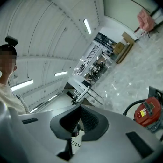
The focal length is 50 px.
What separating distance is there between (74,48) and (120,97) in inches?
131.45

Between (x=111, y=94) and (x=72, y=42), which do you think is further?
(x=72, y=42)

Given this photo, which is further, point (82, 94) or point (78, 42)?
point (78, 42)

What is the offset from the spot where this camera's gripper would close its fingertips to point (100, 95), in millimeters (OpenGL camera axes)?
(977, -642, -2175)

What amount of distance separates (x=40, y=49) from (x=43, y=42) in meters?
0.273

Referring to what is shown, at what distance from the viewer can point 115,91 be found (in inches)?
56.23

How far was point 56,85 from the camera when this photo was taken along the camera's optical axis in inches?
156.63

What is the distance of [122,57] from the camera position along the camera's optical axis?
8.193 feet

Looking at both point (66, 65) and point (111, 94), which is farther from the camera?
point (66, 65)

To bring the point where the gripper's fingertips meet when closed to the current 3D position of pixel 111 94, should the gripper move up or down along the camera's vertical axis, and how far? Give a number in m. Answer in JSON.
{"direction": "down", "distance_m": 0.424}

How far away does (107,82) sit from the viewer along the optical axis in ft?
8.924

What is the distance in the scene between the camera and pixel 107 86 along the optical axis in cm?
231.5

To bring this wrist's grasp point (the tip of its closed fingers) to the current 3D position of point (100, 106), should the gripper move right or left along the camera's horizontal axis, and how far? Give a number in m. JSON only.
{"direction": "right", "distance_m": 0.717}

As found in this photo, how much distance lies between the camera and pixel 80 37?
2.245 metres

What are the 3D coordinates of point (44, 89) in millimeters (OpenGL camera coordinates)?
(-2638, -586, -2928)

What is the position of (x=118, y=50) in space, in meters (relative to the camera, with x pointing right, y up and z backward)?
(3.177, 2.649, -3.052)

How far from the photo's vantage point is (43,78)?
2.307 m

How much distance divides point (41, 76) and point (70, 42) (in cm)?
236.5

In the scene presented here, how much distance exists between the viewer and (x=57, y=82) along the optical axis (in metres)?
3.574

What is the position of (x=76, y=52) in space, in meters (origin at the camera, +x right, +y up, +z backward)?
(-0.369, 2.068, -3.137)

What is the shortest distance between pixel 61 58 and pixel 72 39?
1.220 metres

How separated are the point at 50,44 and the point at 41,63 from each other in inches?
33.63

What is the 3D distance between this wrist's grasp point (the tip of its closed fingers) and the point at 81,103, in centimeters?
110.1

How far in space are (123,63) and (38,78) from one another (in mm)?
4627

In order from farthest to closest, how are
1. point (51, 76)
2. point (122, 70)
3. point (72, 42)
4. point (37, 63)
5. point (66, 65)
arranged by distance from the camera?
1. point (66, 65)
2. point (51, 76)
3. point (72, 42)
4. point (122, 70)
5. point (37, 63)

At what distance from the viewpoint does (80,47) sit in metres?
3.090

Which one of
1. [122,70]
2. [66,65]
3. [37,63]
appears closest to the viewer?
[37,63]
